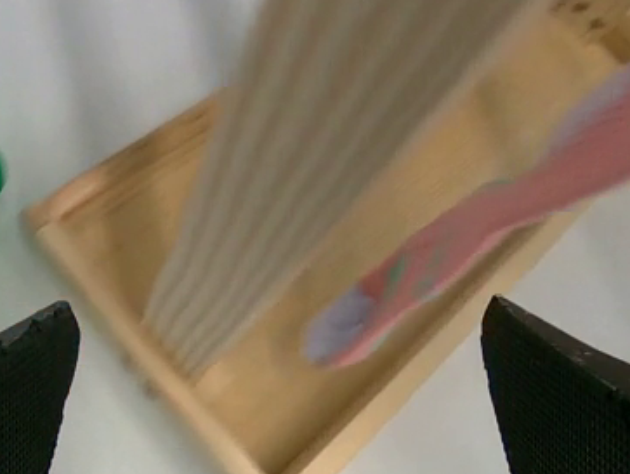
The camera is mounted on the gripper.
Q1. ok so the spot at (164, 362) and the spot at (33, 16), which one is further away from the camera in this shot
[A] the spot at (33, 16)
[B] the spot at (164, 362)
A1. A

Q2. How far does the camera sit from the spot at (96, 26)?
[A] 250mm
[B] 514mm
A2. B

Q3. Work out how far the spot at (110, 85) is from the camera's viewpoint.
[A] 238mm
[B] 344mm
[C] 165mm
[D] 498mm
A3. D

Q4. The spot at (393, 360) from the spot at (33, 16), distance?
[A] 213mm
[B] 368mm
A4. B

